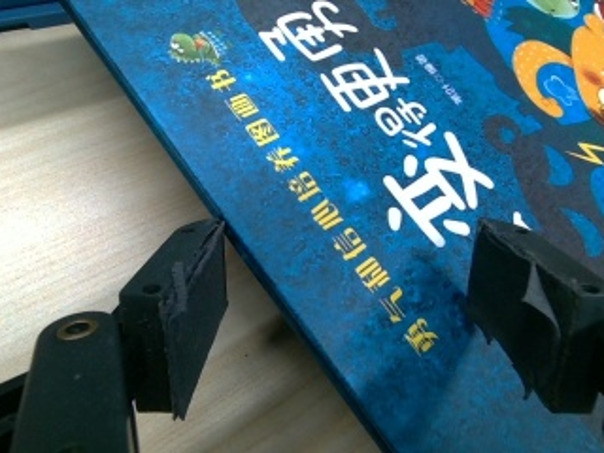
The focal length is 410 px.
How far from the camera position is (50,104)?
0.488ft

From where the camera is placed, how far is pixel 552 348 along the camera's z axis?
66 millimetres

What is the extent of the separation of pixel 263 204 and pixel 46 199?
86mm

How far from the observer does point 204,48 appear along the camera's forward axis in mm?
105

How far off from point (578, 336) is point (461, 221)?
0.139ft

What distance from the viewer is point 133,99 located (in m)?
0.097

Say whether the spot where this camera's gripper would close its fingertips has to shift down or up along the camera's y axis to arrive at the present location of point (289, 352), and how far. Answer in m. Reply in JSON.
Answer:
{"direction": "down", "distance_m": 0.033}

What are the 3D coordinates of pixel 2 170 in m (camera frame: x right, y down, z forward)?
(-0.096, -0.018, 0.134)

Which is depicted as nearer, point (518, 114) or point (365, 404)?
point (365, 404)

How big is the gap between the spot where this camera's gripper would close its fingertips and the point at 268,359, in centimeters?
4.4

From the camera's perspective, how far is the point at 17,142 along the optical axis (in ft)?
0.458

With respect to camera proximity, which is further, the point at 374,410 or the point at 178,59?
the point at 178,59

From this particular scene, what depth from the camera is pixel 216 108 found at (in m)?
0.097

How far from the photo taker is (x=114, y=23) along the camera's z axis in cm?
10.4

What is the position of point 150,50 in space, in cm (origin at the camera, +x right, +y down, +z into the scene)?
(-3.7, -4.3, 10.1)

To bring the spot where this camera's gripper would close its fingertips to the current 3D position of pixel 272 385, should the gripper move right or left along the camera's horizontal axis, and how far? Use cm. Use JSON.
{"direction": "left", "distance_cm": 2.2}

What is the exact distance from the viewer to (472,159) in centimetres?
11.3

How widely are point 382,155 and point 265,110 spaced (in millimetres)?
31

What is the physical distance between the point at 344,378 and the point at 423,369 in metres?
0.018

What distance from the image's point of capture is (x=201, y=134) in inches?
3.67

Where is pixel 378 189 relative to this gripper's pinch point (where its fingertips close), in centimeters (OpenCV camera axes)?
(0.5, -1.6, -1.5)

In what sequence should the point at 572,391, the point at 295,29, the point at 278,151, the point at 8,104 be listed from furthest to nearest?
the point at 8,104 → the point at 295,29 → the point at 278,151 → the point at 572,391

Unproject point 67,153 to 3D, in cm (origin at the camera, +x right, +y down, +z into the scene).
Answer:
(-8.0, -2.5, 14.2)

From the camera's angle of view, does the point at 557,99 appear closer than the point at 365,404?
No

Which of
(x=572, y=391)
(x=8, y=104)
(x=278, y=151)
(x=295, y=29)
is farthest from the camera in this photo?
(x=8, y=104)
